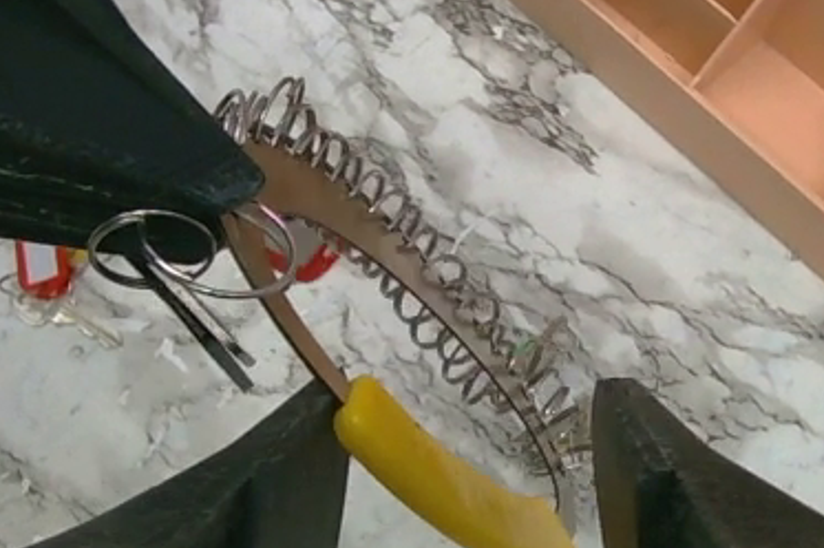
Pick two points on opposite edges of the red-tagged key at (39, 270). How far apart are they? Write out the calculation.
Actual size: about 2.5 cm
Edges: (18, 270), (74, 270)
Apparent size = 74 - 18 = 56 px
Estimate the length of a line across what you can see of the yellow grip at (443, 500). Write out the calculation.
Actual size: about 1.3 cm
Edges: (428, 523), (467, 467)
Apparent size = sqrt((467 - 428)^2 + (523 - 467)^2) = 68 px
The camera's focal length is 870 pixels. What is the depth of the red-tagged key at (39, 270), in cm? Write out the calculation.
Distance = focal length * actual size / apparent size = 870 * 2.5 / 56 = 38.8 cm
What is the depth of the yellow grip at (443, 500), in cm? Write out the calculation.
Distance = focal length * actual size / apparent size = 870 * 1.3 / 68 = 16.6 cm
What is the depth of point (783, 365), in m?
0.390
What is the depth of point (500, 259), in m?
0.400
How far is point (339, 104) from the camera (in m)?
0.423
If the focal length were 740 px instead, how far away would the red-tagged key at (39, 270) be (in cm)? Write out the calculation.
Distance = focal length * actual size / apparent size = 740 * 2.5 / 56 = 33.0 cm
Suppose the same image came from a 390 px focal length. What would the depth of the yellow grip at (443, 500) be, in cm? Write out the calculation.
Distance = focal length * actual size / apparent size = 390 * 1.3 / 68 = 7.5 cm
